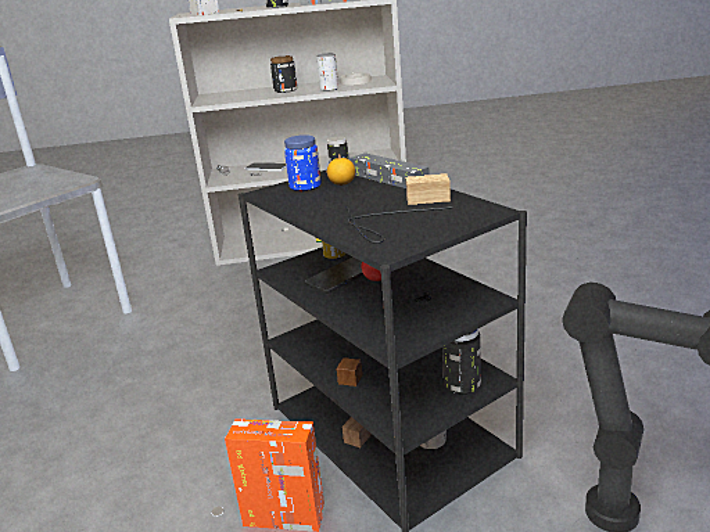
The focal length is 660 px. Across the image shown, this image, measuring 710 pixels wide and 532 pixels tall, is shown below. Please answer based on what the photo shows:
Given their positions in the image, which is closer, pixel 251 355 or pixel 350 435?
pixel 350 435

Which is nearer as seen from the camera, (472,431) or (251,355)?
(472,431)

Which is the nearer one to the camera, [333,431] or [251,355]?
[333,431]

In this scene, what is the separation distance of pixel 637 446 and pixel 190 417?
1.042 m

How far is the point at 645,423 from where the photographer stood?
1.495 m

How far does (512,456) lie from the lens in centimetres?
142.3

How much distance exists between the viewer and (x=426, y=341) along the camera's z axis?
46.26 inches

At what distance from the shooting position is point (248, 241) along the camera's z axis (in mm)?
1465

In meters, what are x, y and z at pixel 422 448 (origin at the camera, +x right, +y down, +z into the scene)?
(0.149, 0.404, 1.472)

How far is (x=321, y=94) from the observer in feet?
7.415

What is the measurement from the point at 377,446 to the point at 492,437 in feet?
0.848

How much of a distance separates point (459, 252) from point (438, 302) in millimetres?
1126

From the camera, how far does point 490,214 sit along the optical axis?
3.926 ft

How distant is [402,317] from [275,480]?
0.390 m

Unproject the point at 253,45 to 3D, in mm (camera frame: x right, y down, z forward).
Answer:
(-373, -810, 2394)

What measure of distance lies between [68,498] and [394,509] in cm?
70.9

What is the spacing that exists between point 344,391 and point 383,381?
8.5cm

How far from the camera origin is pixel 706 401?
1543 mm

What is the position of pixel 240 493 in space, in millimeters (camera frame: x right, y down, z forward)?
(-221, 441, 1297)

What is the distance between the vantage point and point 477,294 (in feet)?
4.307

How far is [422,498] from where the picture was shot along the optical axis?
134.2cm
